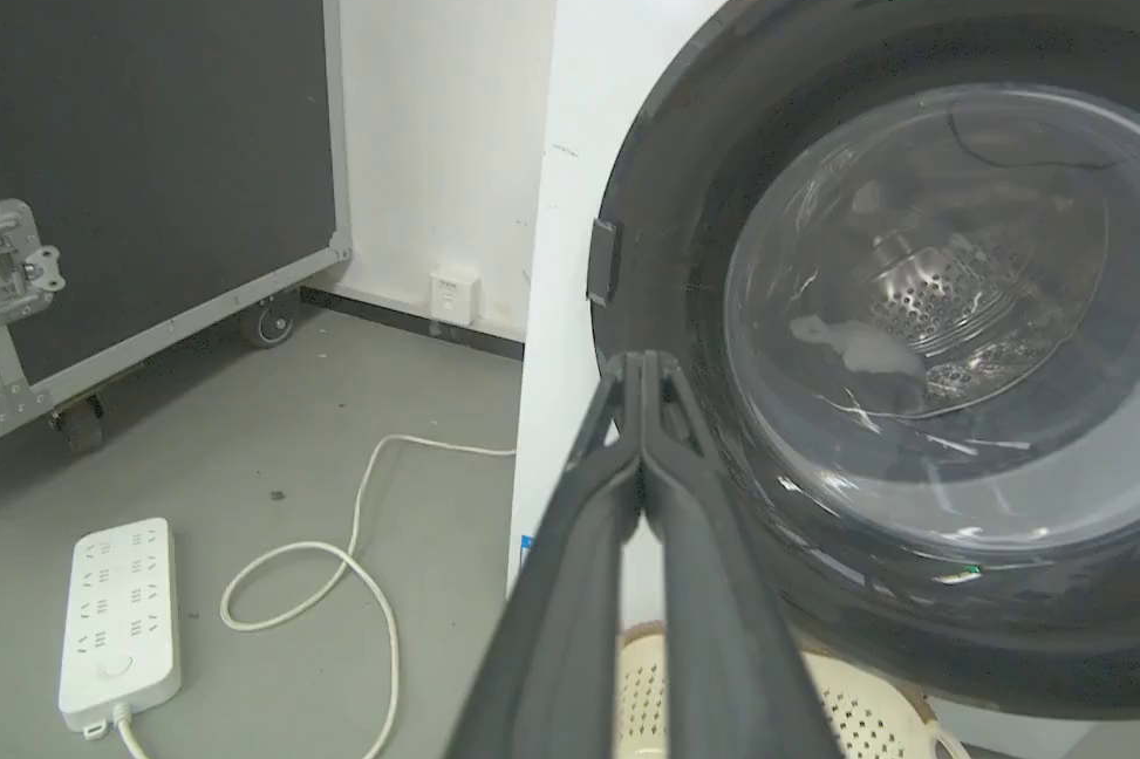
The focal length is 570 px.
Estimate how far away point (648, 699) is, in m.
0.535
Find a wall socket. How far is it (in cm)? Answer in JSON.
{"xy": [118, 668], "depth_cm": 52.5}
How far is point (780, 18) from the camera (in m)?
0.330
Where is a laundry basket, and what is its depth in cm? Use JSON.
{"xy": [883, 736], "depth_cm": 51.1}
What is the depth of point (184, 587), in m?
0.645
